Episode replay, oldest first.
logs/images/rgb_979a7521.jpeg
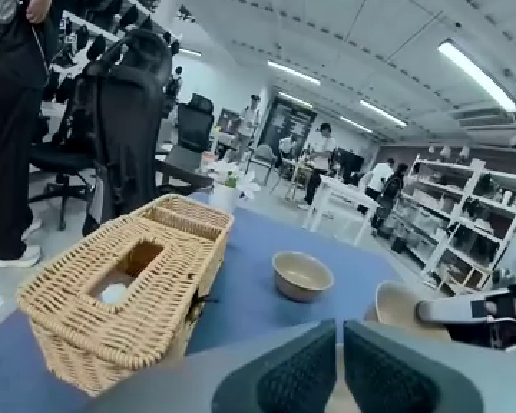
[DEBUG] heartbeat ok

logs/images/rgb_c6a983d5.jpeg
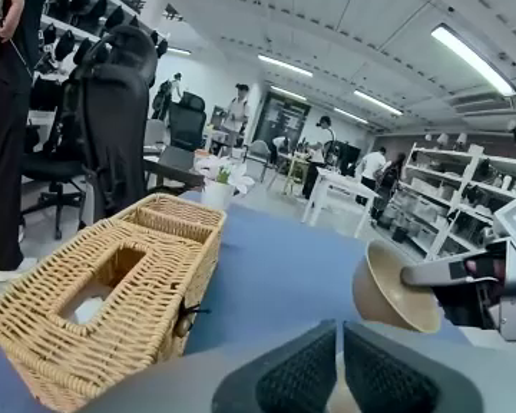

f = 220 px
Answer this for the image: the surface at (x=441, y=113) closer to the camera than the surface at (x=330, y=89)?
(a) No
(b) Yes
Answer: (b) Yes
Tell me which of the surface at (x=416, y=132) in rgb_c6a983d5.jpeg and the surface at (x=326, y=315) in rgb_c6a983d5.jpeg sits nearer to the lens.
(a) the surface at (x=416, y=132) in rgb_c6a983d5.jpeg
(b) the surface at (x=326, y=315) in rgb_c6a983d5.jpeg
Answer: (b) the surface at (x=326, y=315) in rgb_c6a983d5.jpeg
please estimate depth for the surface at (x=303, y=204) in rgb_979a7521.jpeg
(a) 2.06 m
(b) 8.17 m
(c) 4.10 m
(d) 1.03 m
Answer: (c) 4.10 m
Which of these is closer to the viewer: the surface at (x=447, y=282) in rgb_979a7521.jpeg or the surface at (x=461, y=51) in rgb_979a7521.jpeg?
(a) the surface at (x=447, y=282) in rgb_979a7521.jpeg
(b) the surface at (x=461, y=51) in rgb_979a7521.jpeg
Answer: (b) the surface at (x=461, y=51) in rgb_979a7521.jpeg
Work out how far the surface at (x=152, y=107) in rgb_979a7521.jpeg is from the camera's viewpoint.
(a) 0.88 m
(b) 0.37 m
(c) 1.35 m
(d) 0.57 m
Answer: (d) 0.57 m
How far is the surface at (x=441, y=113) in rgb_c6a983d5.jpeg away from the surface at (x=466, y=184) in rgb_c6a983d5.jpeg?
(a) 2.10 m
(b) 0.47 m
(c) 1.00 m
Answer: (a) 2.10 m
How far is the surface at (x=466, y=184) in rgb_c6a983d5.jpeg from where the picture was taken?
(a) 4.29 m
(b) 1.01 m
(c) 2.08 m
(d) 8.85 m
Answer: (c) 2.08 m
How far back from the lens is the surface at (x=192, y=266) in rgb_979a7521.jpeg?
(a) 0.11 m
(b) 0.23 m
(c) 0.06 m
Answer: (b) 0.23 m
